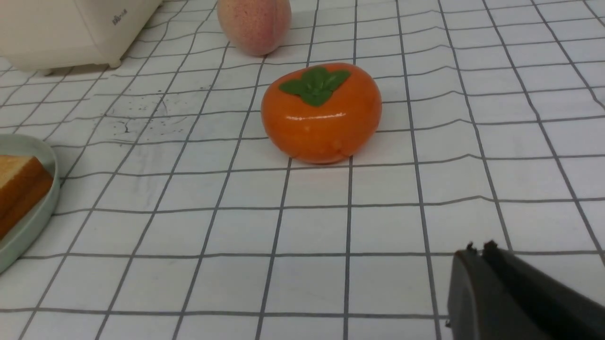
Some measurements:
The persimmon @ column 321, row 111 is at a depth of 11.2 inches.
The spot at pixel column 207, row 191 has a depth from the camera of 12.7 inches.
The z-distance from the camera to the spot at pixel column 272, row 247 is 10.8 inches.
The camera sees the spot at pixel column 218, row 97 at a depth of 16.4 inches.
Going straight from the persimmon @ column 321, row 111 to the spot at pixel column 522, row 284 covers 8.2 inches.
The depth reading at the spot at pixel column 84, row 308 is 10.4 inches.
